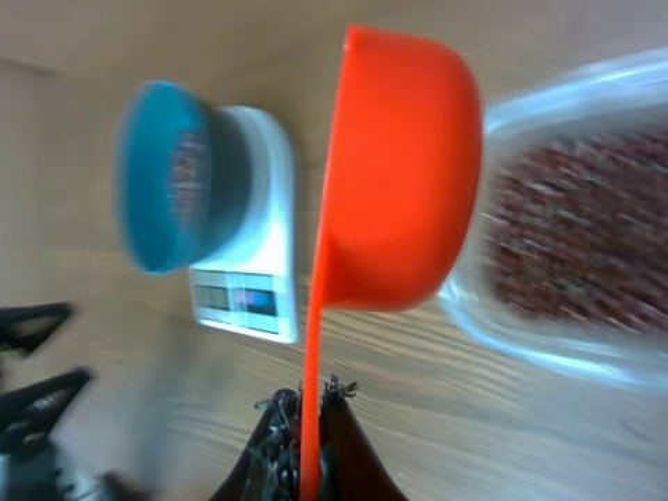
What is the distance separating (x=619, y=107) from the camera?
0.211 metres

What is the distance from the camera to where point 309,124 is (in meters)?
0.395

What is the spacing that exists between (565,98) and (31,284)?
1148 millimetres

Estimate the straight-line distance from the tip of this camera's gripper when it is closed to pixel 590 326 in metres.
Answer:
0.175

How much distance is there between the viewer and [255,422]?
456mm

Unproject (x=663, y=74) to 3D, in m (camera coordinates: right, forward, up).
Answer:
(0.154, 0.214, 0.082)

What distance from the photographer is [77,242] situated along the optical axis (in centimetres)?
85.7

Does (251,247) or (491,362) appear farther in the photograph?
(251,247)

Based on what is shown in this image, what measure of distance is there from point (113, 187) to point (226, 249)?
1.398ft

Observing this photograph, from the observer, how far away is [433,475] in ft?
1.024

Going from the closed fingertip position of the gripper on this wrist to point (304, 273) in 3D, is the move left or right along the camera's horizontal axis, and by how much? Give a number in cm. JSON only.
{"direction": "left", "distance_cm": 2.4}

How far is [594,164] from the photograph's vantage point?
21.5cm

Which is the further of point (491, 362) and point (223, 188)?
point (223, 188)

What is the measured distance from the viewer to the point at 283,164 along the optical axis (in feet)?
1.283

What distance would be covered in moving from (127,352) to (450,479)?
55.2cm

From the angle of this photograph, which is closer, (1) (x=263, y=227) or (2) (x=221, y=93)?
(1) (x=263, y=227)

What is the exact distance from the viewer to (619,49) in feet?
0.768

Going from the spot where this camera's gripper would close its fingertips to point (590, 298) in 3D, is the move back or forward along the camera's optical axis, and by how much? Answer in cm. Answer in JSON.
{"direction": "forward", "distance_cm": 12.2}

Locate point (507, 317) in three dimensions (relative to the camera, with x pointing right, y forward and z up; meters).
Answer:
(0.104, 0.275, -0.041)

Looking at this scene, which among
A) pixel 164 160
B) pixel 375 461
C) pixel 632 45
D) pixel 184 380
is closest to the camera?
pixel 375 461

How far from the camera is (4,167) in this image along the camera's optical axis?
94.4cm

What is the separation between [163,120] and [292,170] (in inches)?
5.61

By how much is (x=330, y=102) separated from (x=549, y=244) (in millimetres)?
222

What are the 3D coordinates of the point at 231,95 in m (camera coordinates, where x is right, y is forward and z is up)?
(-0.111, 0.482, 0.167)

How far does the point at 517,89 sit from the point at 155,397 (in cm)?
58.0

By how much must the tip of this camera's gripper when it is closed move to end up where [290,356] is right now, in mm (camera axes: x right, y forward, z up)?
(-37, 321, -64)

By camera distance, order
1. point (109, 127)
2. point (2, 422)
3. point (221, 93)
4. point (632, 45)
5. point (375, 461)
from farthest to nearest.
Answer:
point (109, 127), point (221, 93), point (2, 422), point (632, 45), point (375, 461)
